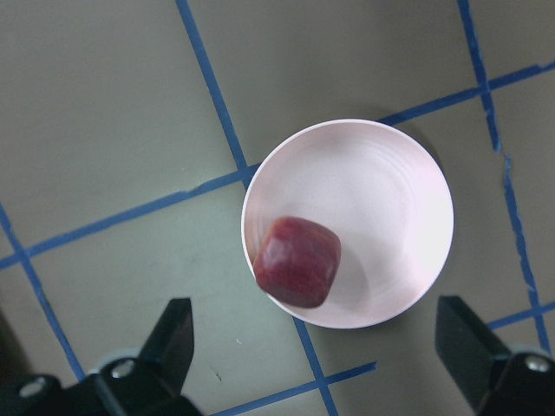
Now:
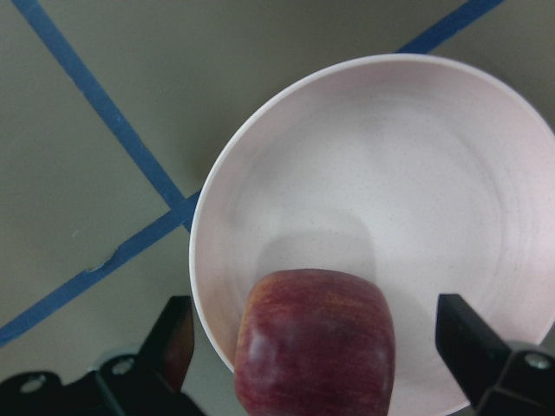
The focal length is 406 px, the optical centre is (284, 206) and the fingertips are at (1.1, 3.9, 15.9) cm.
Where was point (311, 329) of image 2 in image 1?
[300, 241]
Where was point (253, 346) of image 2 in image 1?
[270, 244]
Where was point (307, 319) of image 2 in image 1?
[300, 236]
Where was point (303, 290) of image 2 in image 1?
[300, 224]
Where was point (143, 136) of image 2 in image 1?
[235, 127]
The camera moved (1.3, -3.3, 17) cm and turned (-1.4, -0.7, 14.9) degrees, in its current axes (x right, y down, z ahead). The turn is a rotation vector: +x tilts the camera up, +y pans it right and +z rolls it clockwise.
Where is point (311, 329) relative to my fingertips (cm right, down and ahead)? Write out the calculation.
Match in image 1: (300, 241)
Lens distortion: small
Corrected for the turn = (300, 241) rotated by (1.4, 0.7, -14.9) degrees = (312, 225)
Parallax in y = 225 - 329 = -104 px
Pixels from centre = 225 - 206 = 19 px
Depth = (focal length * move down - pixels from centre * move ahead) / parallax = (406 * (-3.3) - 19 * 17) / (-104) = (-1339.8 - 323) / (-104) = -1662.8 / (-104) = 16.0 cm
Right of the camera = (x - centre x) * depth / focal length = (311 - 284) * 16.0 / 406 = 1.1 cm
Down from the camera = (y - centre y) * depth / focal length = (329 - 206) * 16.0 / 406 = 4.8 cm
Offset = (right, down, depth) - fingertips = (1.1, 4.8, 16.0) - (1.1, 3.9, 15.9) = (0.0, 0.9, 0.1) cm
Between the fingers? maybe
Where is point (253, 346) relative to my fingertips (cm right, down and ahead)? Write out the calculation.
Match in image 1: (270, 244)
Lens distortion: small
Corrected for the turn = (270, 244) rotated by (1.4, 0.7, -14.9) degrees = (284, 236)
Parallax in y = 236 - 346 = -110 px
Pixels from centre = 236 - 206 = 30 px
Depth = (focal length * move down - pixels from centre * move ahead) / parallax = (406 * (-3.3) - 30 * 17) / (-110) = (-1339.8 - 510) / (-110) = -1849.8 / (-110) = 16.8 cm
Right of the camera = (x - centre x) * depth / focal length = (253 - 284) * 16.8 / 406 = -1.3 cm
Down from the camera = (y - centre y) * depth / focal length = (346 - 206) * 16.8 / 406 = 5.8 cm
Offset = (right, down, depth) - fingertips = (-1.3, 5.8, 16.8) - (1.1, 3.9, 15.9) = (-2.4, 1.9, 0.9) cm
Between the fingers? no
